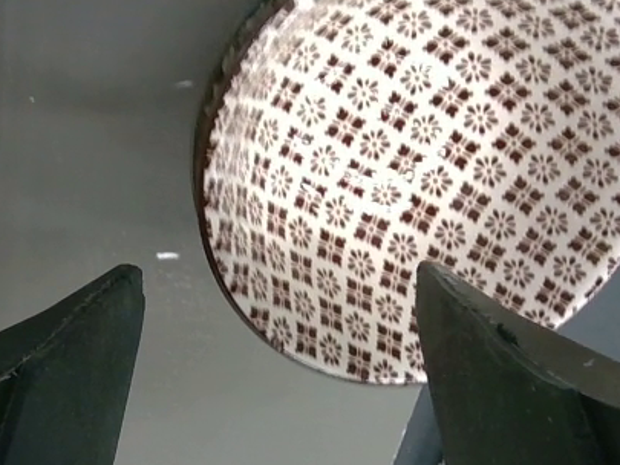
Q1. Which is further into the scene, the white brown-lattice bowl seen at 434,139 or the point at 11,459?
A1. The white brown-lattice bowl seen at 434,139, by depth.

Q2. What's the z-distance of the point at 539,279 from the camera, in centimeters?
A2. About 17.3 centimeters.

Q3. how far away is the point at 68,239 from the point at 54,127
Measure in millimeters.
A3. 39 millimeters

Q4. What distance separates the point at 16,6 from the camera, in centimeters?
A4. Its depth is about 16.6 centimeters.

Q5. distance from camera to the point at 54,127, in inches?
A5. 7.2 inches.

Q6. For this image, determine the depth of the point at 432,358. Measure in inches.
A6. Somewhere near 5.3 inches.

